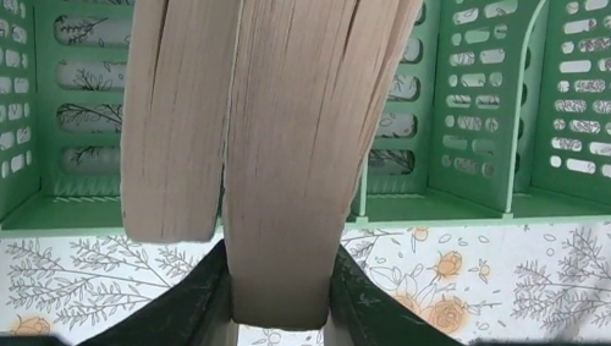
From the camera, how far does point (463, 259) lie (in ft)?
1.232

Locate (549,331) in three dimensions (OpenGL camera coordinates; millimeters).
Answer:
(188, -123, -407)

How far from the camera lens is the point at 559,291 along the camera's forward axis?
0.403 m

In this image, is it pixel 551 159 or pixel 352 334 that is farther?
pixel 551 159

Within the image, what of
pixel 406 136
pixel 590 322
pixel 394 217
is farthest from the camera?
pixel 590 322

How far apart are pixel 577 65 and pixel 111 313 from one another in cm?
32.7

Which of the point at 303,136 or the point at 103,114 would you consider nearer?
the point at 303,136

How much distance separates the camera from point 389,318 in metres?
0.088

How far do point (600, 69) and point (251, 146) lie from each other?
0.280 meters

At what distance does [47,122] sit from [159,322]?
240 millimetres

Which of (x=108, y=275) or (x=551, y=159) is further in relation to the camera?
(x=551, y=159)

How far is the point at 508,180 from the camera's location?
0.265m

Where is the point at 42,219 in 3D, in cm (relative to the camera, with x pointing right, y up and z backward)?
(-12.0, -2.1, -23.3)

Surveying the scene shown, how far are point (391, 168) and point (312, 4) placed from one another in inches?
10.08

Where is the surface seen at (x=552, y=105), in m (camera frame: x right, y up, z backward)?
(0.161, 0.044, -0.347)

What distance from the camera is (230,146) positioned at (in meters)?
0.109

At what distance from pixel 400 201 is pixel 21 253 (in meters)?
0.223

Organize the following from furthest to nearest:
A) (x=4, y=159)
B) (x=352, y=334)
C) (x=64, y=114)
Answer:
(x=64, y=114) → (x=4, y=159) → (x=352, y=334)

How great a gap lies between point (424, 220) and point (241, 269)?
0.519 ft

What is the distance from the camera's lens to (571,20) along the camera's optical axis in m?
0.333

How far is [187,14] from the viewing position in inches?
4.35

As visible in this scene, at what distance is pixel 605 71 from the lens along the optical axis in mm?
306

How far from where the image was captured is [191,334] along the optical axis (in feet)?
0.257
